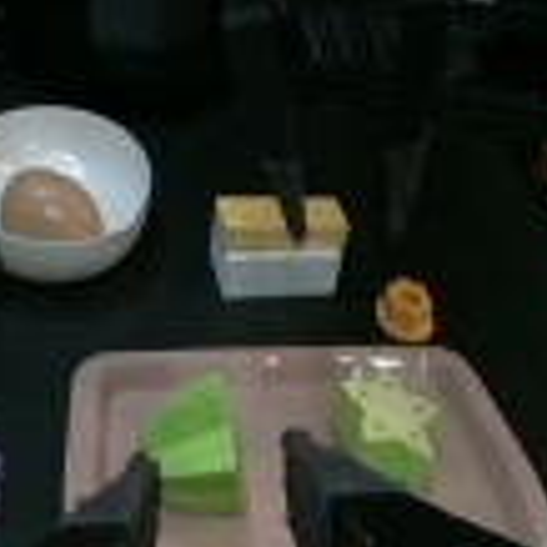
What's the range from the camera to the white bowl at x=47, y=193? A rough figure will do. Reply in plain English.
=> The camera is separated from the white bowl at x=47, y=193 by 0.43 metres.
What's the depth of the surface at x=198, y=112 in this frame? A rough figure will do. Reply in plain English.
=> The depth of the surface at x=198, y=112 is 0.58 metres.
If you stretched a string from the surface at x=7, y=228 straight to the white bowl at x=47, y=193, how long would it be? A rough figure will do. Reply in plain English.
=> From the surface at x=7, y=228 to the white bowl at x=47, y=193 it is 0.03 metres.
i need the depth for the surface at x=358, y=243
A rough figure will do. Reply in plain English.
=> The surface at x=358, y=243 is at a depth of 0.51 metres.
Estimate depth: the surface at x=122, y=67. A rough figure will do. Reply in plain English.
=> The z-distance from the camera to the surface at x=122, y=67 is 0.56 metres.
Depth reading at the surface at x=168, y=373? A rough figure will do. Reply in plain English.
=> Seen from the camera, the surface at x=168, y=373 lies at a depth of 0.40 metres.
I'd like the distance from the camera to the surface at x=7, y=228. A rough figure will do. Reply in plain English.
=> The distance from the camera to the surface at x=7, y=228 is 0.42 metres.
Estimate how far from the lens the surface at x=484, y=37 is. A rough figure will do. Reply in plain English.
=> The z-distance from the camera to the surface at x=484, y=37 is 0.81 metres.
